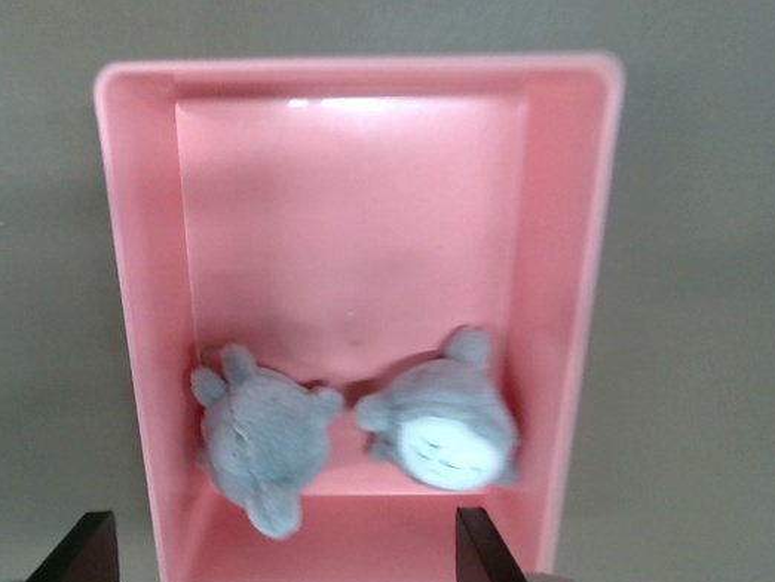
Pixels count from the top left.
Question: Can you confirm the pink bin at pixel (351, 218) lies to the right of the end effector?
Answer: Yes.

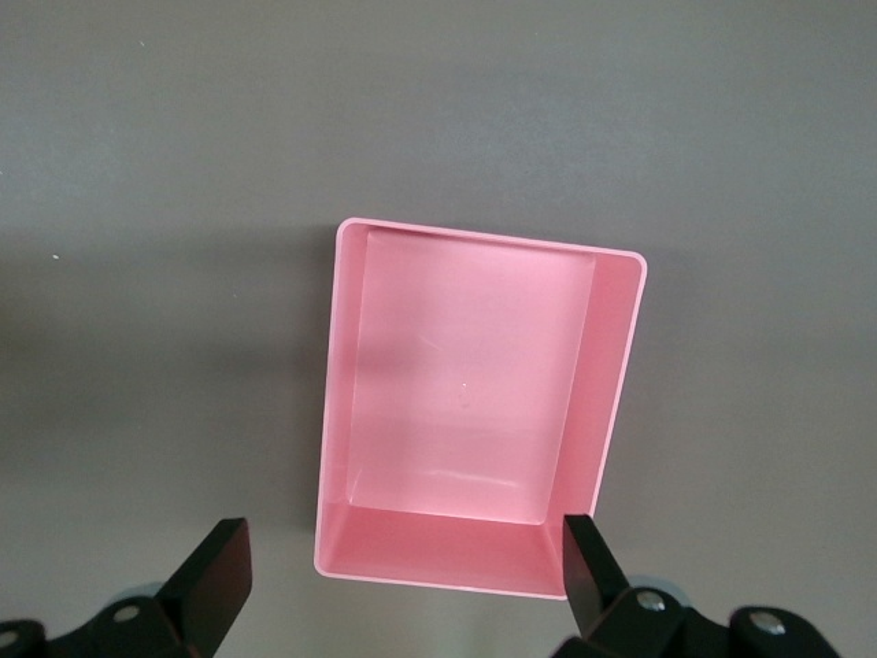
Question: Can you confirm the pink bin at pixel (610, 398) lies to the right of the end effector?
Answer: Yes.

